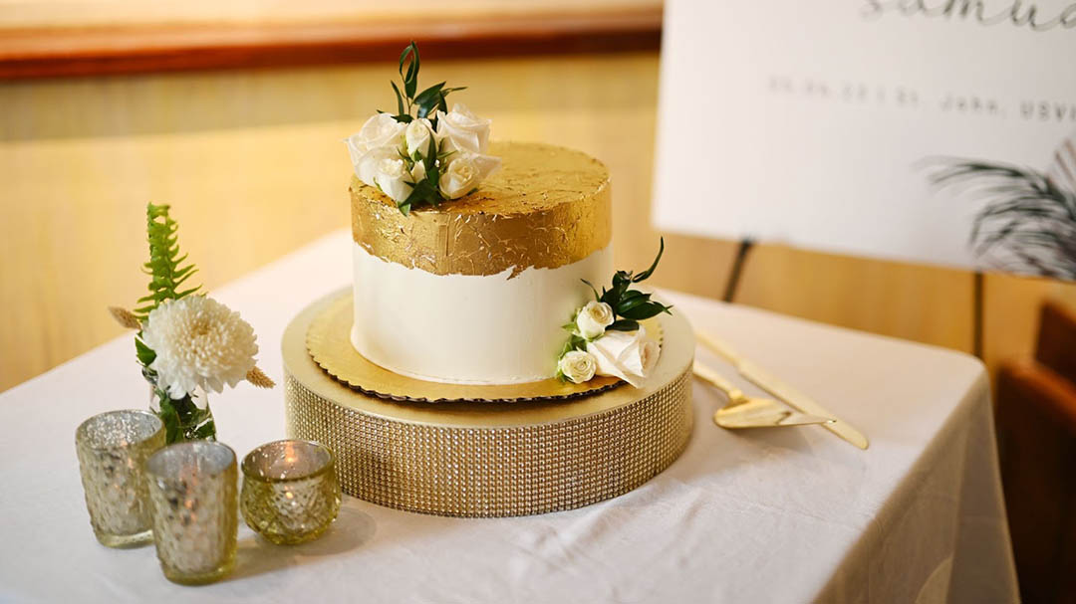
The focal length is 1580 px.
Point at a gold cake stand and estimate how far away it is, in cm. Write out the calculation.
Position in the image: (493, 435)
Edges: (290, 432), (686, 439)
Size in the image = sqrt((686 - 290)^2 + (439 - 432)^2) = 396 px
Actual size: about 30.1 cm
Distance = focal length * actual size / size in the image = 1580 * 30.1 / 396 = 120.1 cm
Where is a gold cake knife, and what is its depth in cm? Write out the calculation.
Position in the image: (781, 389)
Edges: (695, 333), (868, 445)
Size in the image = sqrt((868 - 695)^2 + (445 - 333)^2) = 206 px
Actual size: about 18.1 cm
Distance = focal length * actual size / size in the image = 1580 * 18.1 / 206 = 138.8 cm
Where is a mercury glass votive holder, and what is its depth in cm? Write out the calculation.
Position in the image: (193, 509)
Edges: (191, 441), (197, 584)
Size in the image = sqrt((197 - 191)^2 + (584 - 441)^2) = 143 px
Actual size: about 9.8 cm
Distance = focal length * actual size / size in the image = 1580 * 9.8 / 143 = 108.3 cm
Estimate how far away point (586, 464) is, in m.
1.203
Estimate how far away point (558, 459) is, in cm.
119.0
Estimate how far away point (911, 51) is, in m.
1.640
